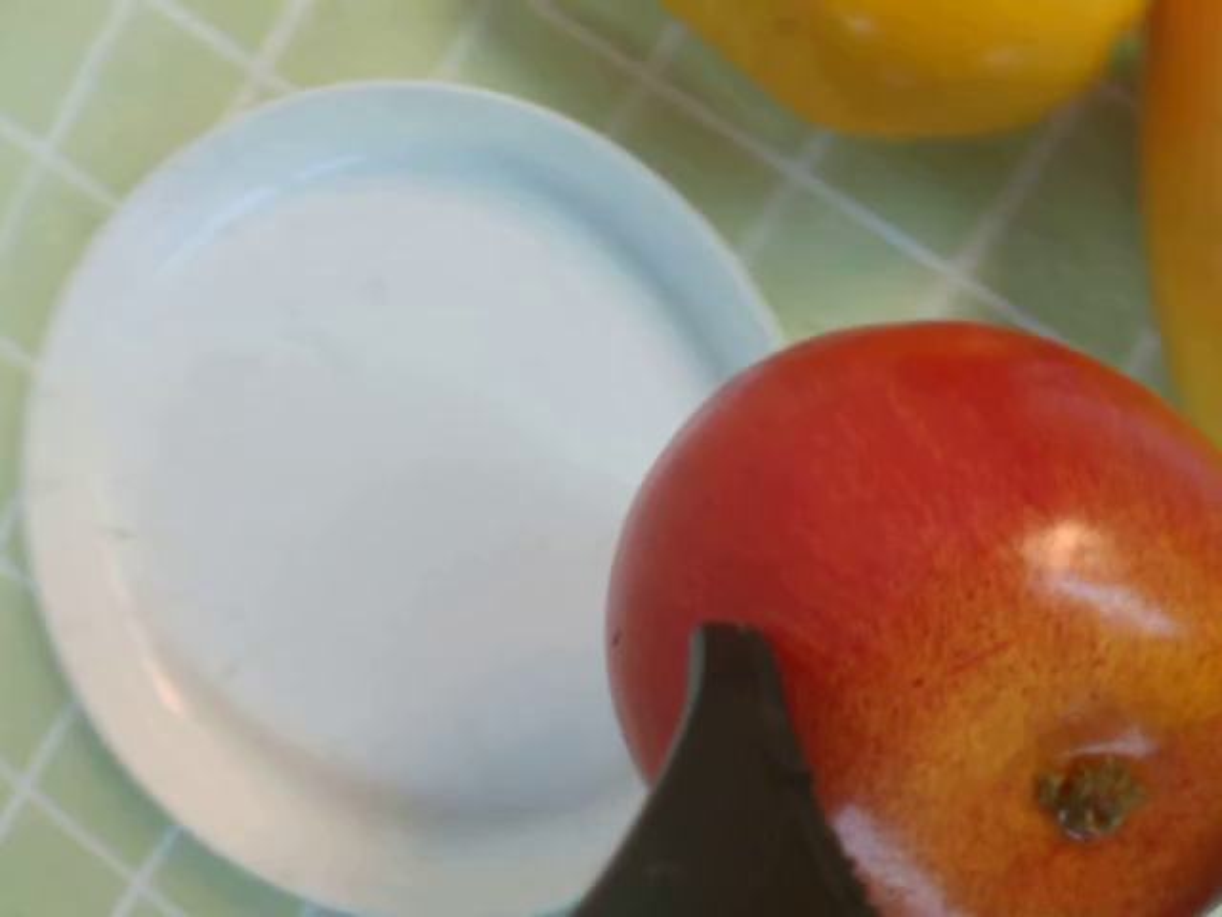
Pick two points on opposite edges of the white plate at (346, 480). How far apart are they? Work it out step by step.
Real size ~ 18.6 cm
Edge pixels: (250, 872), (487, 93)
Apparent size = sqrt((487 - 250)**2 + (872 - 93)**2) = 814 px
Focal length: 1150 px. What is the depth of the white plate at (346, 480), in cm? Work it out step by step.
Depth = focal length * real size / apparent size = 1150 * 18.6 / 814 = 26.3 cm
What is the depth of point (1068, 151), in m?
0.24
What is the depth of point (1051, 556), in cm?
11.2
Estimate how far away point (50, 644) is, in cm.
30.6
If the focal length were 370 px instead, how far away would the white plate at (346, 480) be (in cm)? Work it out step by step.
Depth = focal length * real size / apparent size = 370 * 18.6 / 814 = 8.5 cm
